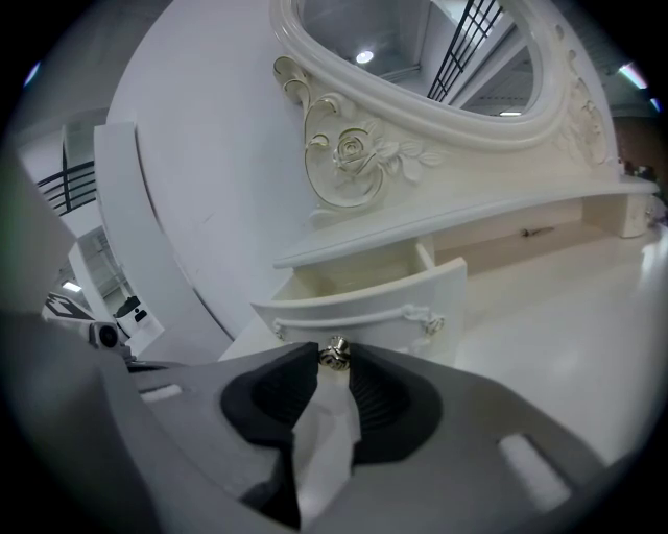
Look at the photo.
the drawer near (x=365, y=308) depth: 101mm
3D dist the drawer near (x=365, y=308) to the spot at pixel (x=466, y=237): 215mm
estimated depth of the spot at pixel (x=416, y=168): 192mm
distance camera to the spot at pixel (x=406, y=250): 142mm
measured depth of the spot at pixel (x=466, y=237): 197mm
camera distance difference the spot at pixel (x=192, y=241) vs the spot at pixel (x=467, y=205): 386mm
